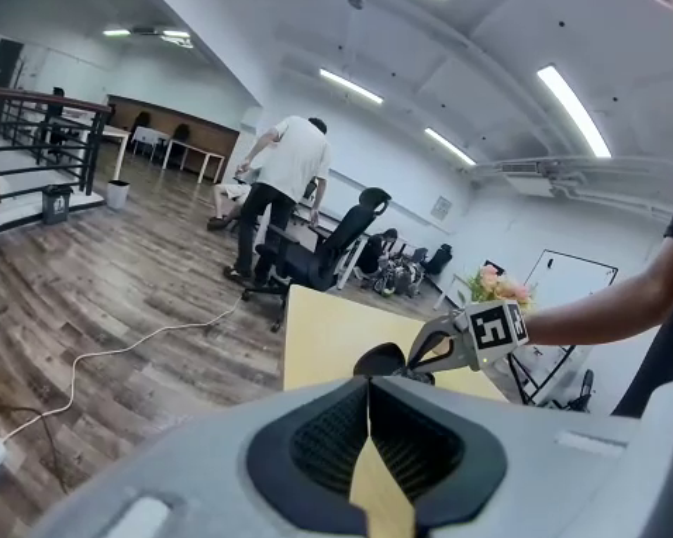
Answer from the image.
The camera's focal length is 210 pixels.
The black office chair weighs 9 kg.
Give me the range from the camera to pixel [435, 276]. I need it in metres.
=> approx. 5.38 m
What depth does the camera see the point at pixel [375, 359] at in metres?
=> approx. 0.39 m
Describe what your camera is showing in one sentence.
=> An indoor workspace with a wood-look floor is seen past a gripper's dark jaws, with a person standing near an office chair, a light yellow tabletop, and an arm reaching in from the right with another gripper.
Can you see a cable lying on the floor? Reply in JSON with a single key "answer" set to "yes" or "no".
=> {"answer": "yes"}
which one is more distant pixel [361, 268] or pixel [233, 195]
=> pixel [361, 268]
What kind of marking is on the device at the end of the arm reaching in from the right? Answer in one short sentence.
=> It has a black-and-white square marker pattern on it.
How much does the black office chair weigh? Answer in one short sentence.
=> The black office chair weighs 9 kg.
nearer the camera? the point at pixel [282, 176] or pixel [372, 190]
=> pixel [372, 190]
